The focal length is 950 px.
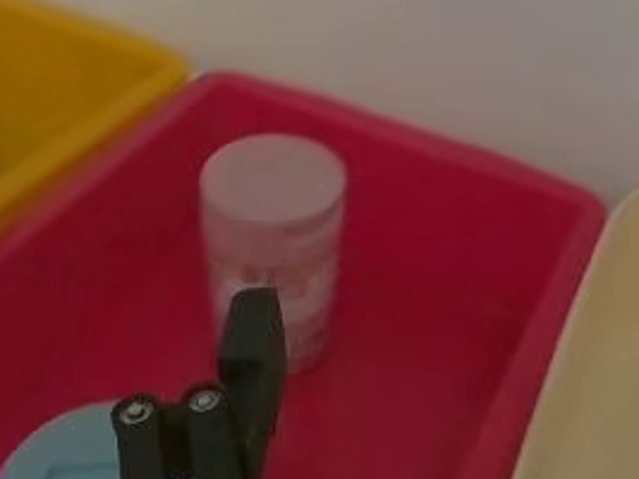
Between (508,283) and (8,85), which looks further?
(8,85)

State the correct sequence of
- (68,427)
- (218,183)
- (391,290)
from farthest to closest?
(391,290) → (218,183) → (68,427)

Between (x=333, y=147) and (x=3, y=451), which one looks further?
(x=333, y=147)

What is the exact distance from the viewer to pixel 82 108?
442 millimetres

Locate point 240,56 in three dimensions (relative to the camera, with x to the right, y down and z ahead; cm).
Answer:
(-4.3, -10.1, 52.1)

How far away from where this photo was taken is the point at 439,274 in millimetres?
399

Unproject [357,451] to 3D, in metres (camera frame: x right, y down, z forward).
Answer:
(0.015, 0.074, 0.347)

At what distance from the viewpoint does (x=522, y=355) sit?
11.37 inches

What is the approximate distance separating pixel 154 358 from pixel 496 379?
0.428 feet

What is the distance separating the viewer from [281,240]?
319mm

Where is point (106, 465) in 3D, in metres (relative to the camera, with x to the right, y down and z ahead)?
(-0.050, 0.053, 0.243)

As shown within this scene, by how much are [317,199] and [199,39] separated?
9.32 inches

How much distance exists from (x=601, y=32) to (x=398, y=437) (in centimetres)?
20.5

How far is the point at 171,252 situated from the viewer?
409 millimetres

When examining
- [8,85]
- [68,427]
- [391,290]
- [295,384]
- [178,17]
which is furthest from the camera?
[178,17]

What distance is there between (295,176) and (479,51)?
0.541 feet

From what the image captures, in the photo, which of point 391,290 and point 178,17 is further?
point 178,17

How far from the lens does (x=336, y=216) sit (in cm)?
33.0

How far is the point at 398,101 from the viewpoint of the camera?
49.2 centimetres

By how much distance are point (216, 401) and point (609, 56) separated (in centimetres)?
32.8

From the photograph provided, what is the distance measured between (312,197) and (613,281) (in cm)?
12.8

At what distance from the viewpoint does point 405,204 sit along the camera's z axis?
38.7 cm

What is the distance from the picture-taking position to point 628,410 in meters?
0.368
